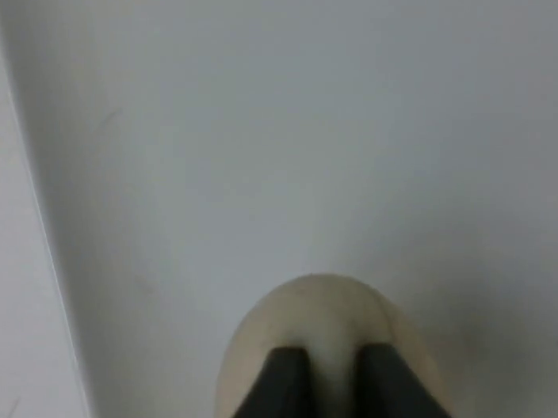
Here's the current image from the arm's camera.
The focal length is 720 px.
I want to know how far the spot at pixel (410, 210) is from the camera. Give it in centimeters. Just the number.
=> 16.7
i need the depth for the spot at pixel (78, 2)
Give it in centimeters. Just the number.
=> 20.7
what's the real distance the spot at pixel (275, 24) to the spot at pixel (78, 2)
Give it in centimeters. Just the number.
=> 6.1
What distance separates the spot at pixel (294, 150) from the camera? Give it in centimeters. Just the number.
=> 17.9
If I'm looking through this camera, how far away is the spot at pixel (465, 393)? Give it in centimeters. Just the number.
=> 15.8
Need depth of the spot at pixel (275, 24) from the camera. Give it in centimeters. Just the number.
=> 18.5
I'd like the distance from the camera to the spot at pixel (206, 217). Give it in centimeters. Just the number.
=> 18.6
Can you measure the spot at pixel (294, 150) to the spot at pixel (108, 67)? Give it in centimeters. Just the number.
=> 6.1
